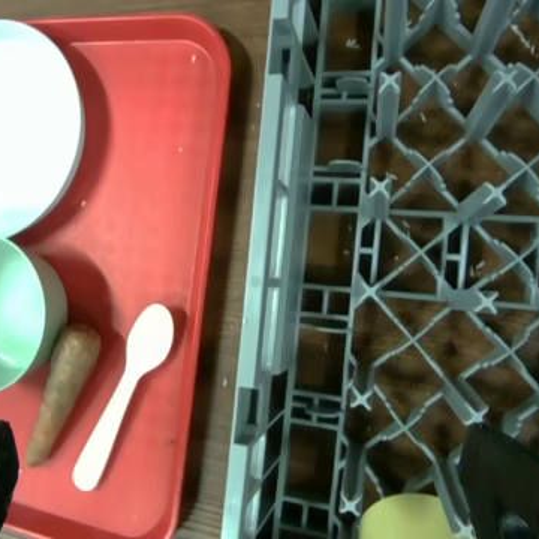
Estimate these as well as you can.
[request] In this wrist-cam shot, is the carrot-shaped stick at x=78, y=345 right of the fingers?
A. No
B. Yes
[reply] A
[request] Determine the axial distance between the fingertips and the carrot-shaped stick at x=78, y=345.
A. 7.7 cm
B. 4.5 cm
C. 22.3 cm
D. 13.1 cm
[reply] C
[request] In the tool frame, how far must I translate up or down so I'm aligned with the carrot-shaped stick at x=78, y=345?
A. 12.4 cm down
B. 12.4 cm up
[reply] A
